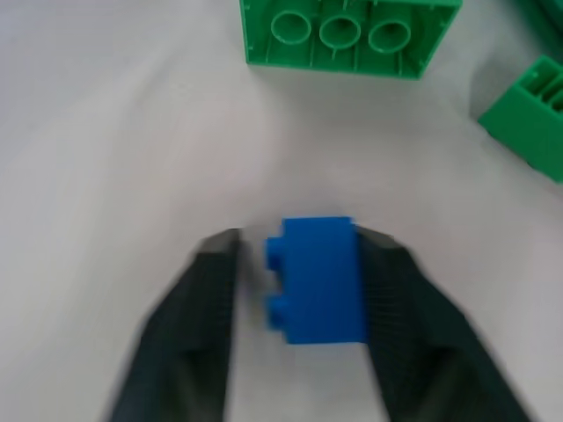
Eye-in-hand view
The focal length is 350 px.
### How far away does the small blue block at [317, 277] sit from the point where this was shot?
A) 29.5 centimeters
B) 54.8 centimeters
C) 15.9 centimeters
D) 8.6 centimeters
D) 8.6 centimeters

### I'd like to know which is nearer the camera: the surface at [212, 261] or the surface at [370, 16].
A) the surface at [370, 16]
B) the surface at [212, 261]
B) the surface at [212, 261]

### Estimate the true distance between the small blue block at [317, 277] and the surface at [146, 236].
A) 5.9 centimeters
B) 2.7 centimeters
A) 5.9 centimeters

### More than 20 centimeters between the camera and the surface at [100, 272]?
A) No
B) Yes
A) No

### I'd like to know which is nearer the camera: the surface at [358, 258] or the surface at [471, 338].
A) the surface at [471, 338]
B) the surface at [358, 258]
A) the surface at [471, 338]

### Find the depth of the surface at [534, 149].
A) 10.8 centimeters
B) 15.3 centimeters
A) 10.8 centimeters

